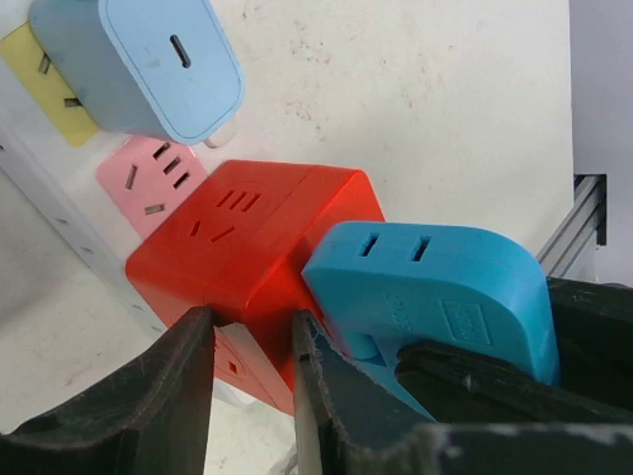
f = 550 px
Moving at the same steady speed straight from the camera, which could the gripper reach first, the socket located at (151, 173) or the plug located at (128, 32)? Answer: The plug.
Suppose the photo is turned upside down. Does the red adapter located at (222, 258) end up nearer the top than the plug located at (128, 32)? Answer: Yes.
